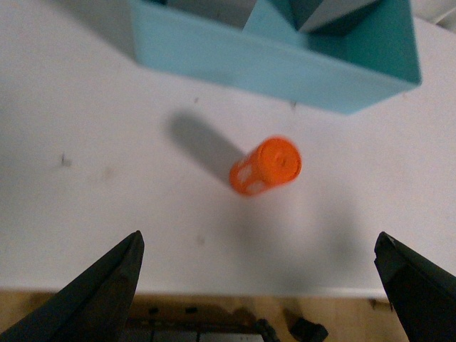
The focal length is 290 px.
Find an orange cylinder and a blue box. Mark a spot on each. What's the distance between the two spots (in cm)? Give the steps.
Orange cylinder: pixel (267, 166), depth ≈ 24.9 cm
Blue box: pixel (271, 64), depth ≈ 29.3 cm
Difference across the image ≈ 10.7 cm
Depth difference = 29.3 - 24.9 = 4.4 cm
Distance = √(difference across the image² + depth difference²) = √(10.7² + 4.4²) = 11.6 cm
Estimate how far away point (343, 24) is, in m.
0.397
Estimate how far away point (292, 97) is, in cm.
36.5
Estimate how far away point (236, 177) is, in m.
0.306
